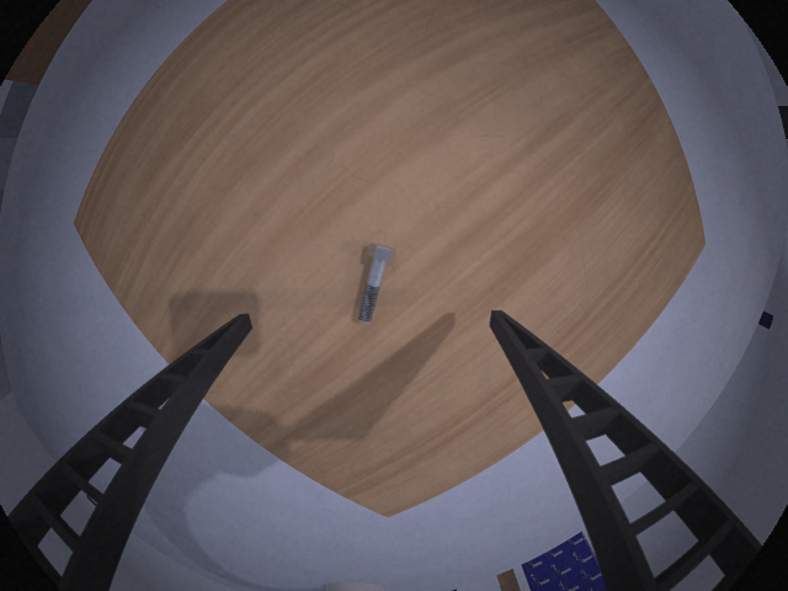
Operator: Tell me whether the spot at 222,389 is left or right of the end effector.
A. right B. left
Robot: B
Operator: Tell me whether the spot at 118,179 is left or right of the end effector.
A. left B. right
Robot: A
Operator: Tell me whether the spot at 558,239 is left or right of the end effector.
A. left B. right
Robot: B
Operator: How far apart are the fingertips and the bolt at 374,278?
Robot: 17 mm
